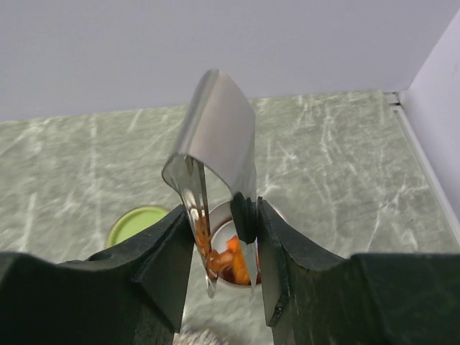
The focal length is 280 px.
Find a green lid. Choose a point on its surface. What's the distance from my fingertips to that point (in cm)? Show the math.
Where the fingertips would meet: at (225, 206), depth: about 14.9 cm
Green lid: at (138, 219), depth: about 42.2 cm
Ahead = object depth - fingertip depth = 42.2 - 14.9 = 27.3 cm
Right of the fingertips: about -14.0 cm
Down from the fingertips: about 5.4 cm
Total distance = sqrt(ahead^2 + right^2 + down^2) = sqrt(27.3^2 + (-14.0)^2 + 5.4^2) = 31.2 cm
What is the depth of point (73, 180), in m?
0.47
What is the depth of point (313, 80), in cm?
52.9
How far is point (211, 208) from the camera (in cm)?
43.9
